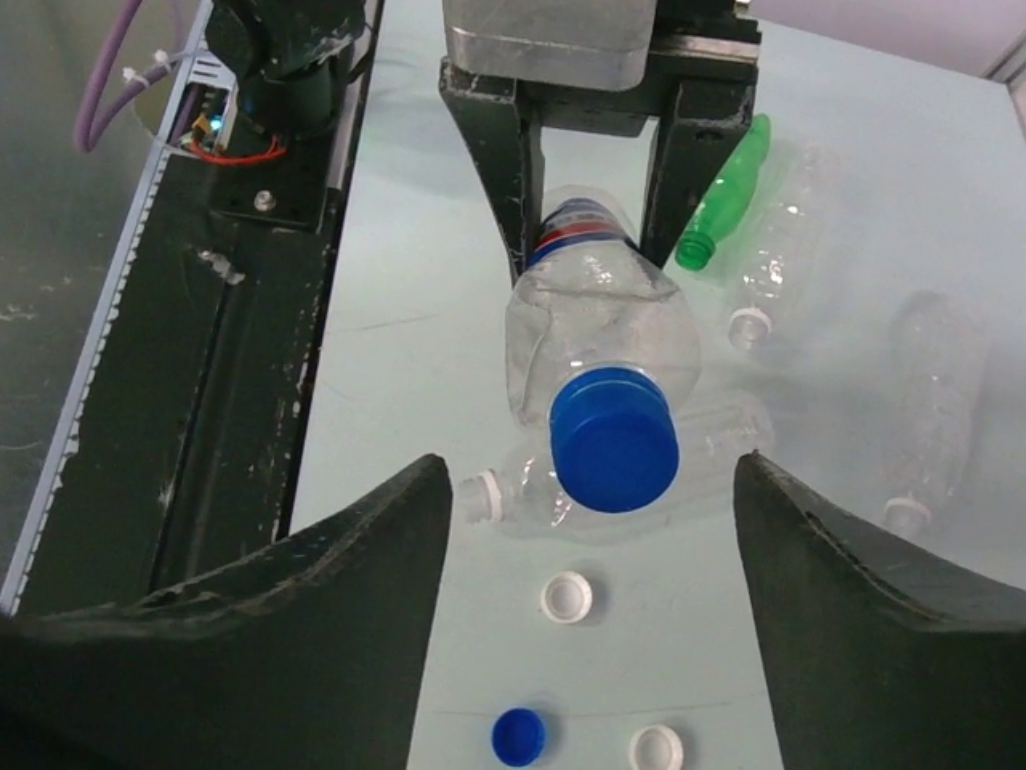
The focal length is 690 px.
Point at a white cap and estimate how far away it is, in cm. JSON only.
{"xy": [568, 599], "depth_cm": 43.9}
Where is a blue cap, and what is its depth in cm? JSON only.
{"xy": [517, 737], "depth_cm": 39.7}
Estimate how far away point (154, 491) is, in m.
0.396
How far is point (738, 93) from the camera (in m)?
0.187
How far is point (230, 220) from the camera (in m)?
0.476
